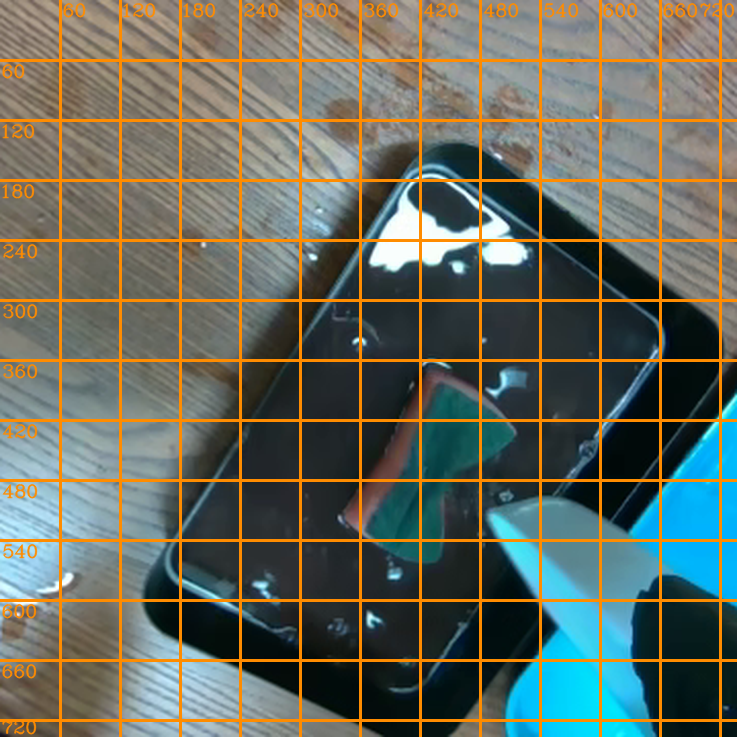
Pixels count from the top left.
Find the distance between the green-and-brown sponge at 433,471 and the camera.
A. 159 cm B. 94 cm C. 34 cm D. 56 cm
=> C
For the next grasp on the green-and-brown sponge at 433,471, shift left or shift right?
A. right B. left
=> A
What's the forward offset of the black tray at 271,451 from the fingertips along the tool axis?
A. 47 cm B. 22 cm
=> B
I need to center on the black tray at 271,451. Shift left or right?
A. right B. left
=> B
